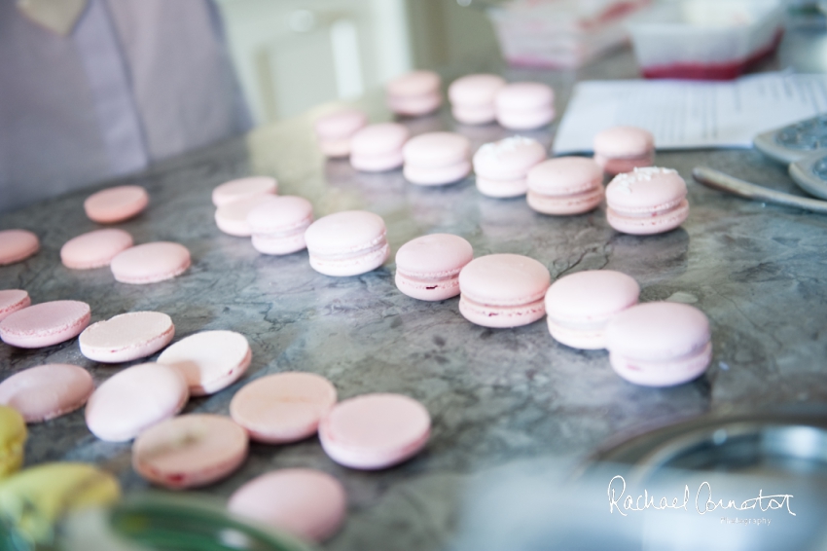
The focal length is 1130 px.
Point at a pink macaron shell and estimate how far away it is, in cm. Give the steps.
Position in the image: (294, 502)
Endpoints: (231, 495), (346, 509)
Size in the image = sqrt((346 - 231)^2 + (509 - 495)^2) = 116 px
Physical size: about 4.4 cm
Distance = focal length * physical size / size in the image = 1130 * 4.4 / 116 = 42.9 cm
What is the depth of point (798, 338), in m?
0.496
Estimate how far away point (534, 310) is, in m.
0.537
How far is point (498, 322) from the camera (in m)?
0.533
